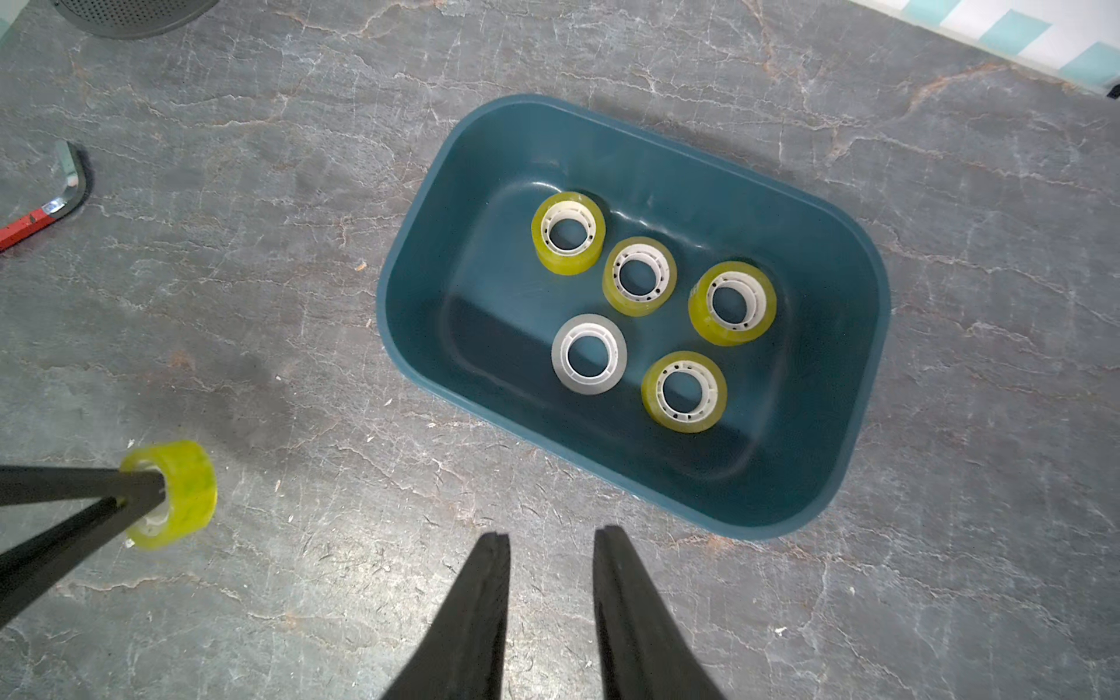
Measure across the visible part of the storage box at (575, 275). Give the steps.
Real span: about 25.1 cm
Opposite edges: (414, 201), (865, 411)
Span in pixels = sqrt((865 - 414)^2 + (411 - 201)^2) = 497 px
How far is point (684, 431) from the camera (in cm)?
23.4
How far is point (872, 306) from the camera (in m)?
0.201
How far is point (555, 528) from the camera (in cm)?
24.7
